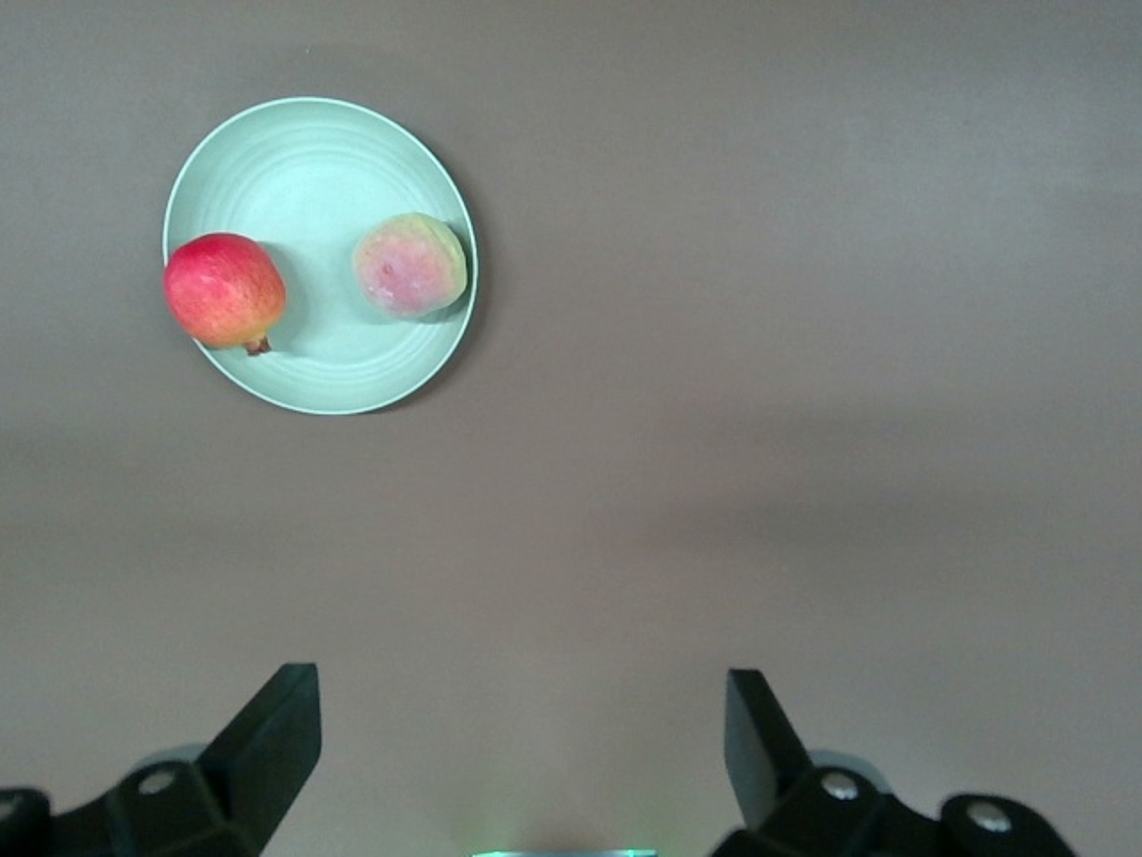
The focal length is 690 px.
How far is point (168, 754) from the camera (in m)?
0.622
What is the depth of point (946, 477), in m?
0.583
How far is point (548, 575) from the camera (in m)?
0.592
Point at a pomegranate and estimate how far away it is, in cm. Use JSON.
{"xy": [223, 286], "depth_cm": 47.3}
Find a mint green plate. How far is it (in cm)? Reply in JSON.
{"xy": [298, 174], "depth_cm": 50.8}
